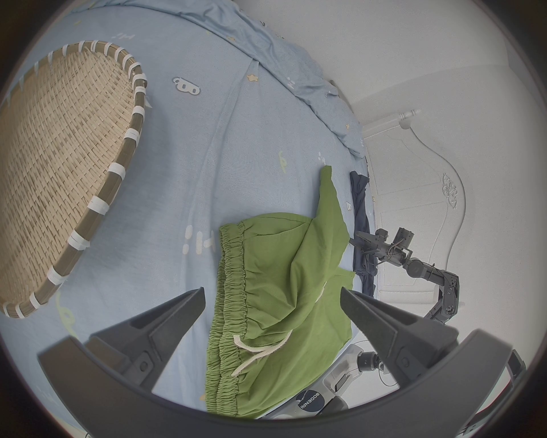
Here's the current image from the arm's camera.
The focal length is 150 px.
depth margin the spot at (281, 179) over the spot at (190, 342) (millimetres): 154
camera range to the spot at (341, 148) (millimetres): 631
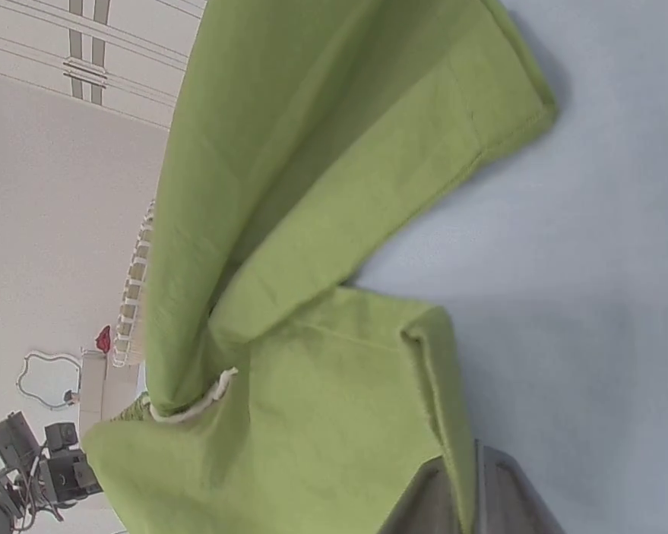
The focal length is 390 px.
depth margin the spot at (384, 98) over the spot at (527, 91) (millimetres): 68
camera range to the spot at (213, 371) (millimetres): 278
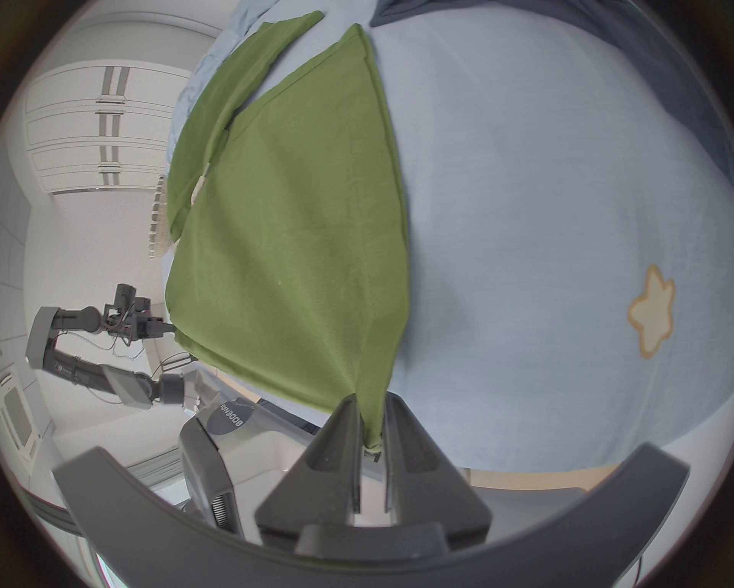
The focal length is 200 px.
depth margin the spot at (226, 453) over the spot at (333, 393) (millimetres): 36
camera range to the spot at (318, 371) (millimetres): 119
